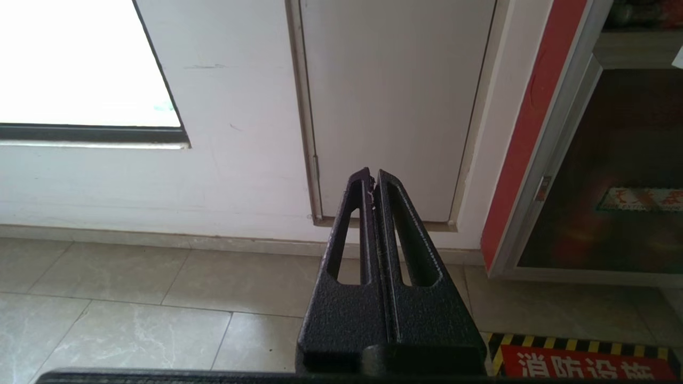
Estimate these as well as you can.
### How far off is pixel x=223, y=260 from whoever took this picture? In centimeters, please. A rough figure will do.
approximately 153 centimeters

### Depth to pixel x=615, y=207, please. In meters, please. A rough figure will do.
approximately 0.97 meters

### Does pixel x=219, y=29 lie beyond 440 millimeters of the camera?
yes

